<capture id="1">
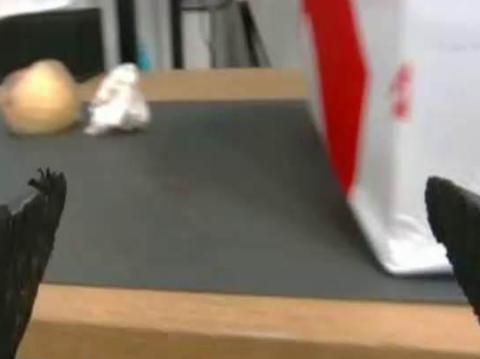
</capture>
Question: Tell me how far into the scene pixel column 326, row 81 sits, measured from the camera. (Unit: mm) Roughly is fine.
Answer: I'd say 283 millimeters.

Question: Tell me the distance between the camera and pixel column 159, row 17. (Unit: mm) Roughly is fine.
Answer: 1488 millimeters from the camera.

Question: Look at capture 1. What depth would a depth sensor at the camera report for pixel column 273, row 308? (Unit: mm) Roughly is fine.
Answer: That's 224 millimeters.

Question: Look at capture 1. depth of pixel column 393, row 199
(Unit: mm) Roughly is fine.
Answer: Close to 239 millimeters.

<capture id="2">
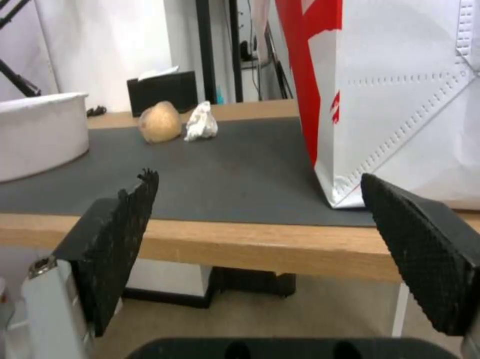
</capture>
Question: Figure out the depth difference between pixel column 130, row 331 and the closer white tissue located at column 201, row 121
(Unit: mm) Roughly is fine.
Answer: Approximately 620 millimeters.

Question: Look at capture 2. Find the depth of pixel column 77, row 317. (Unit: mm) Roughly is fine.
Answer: Depth: 65 millimeters.

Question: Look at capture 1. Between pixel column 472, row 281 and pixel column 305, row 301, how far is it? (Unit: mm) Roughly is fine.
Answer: Approximately 125 millimeters.

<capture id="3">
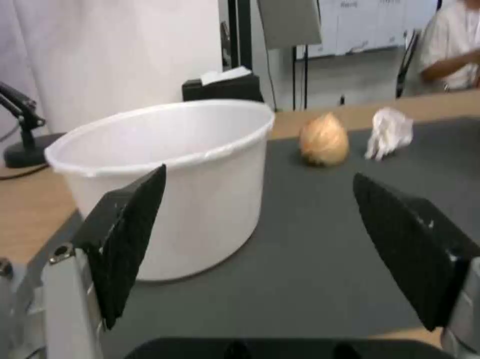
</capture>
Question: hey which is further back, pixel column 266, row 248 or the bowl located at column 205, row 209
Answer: Pixel column 266, row 248 sits farther back.

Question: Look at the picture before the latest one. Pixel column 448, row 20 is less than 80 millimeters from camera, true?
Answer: no

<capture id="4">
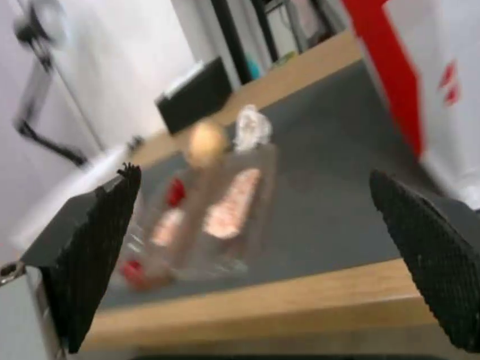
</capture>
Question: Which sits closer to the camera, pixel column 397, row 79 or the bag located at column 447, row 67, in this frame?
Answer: The nearer one is the bag located at column 447, row 67.

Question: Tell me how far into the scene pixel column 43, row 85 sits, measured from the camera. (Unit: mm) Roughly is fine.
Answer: I'd estimate 913 millimeters.

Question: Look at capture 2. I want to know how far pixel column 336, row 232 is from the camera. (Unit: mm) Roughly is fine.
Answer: I'd say 219 millimeters.

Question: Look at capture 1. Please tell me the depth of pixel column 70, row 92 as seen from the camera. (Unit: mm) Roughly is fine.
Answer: The depth is 503 millimeters.

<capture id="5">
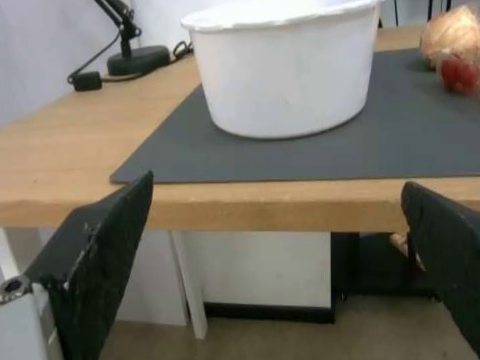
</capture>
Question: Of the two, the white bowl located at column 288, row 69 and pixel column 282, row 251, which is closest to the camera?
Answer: The white bowl located at column 288, row 69, by the look of it.

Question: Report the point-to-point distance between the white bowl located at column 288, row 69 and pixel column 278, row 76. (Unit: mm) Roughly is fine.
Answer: About 10 millimeters, straight-line.

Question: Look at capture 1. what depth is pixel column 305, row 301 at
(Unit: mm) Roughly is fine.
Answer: Its depth is about 228 millimeters.

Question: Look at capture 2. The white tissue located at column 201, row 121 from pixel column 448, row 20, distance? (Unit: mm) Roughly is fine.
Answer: It's about 404 millimeters.

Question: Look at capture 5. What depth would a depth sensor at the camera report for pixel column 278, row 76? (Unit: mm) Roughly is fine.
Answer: It's 302 millimeters away.

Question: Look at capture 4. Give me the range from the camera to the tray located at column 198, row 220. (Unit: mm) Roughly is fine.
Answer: 395 millimeters from the camera.

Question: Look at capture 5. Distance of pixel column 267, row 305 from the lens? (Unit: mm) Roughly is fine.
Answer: The camera is 1188 millimeters from pixel column 267, row 305.

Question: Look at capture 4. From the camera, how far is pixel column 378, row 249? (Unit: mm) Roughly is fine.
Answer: Pixel column 378, row 249 sits about 225 millimeters away.

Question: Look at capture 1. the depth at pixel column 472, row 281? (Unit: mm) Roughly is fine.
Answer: Maybe 108 millimeters.

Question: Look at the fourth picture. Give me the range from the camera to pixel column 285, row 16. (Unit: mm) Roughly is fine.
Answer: It's about 2078 millimeters away.

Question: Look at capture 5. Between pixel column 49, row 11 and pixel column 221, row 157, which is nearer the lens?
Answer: Pixel column 221, row 157, by the look of it.

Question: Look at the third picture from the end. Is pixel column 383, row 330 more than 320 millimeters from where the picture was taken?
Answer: no

